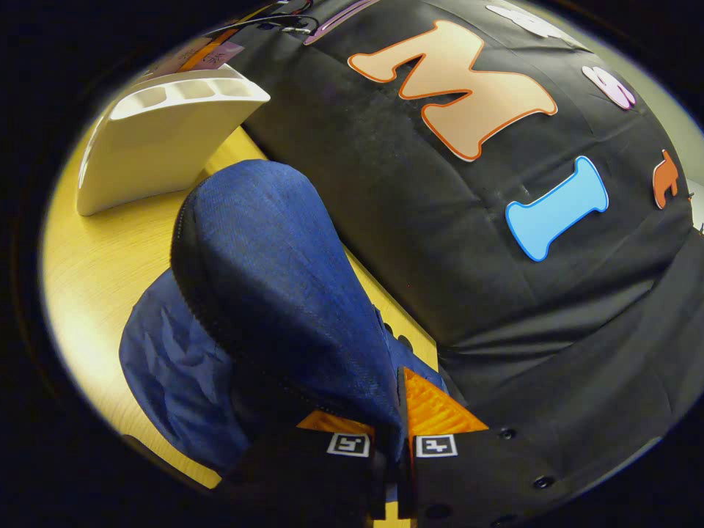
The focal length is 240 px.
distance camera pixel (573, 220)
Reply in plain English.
Relative to the camera, pixel (573, 220) sits at a depth of 0.34 m.
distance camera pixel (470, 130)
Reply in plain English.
Relative to the camera, pixel (470, 130) sits at a depth of 0.34 m.
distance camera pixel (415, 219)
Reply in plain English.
Relative to the camera, pixel (415, 219) sits at a depth of 0.46 m.
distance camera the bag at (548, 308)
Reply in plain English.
Relative to the camera, the bag at (548, 308) sits at a depth of 0.43 m.
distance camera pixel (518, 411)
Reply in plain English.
Relative to the camera, pixel (518, 411) sits at a depth of 0.44 m.
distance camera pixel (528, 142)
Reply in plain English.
Relative to the camera, pixel (528, 142) sits at a depth of 0.31 m.
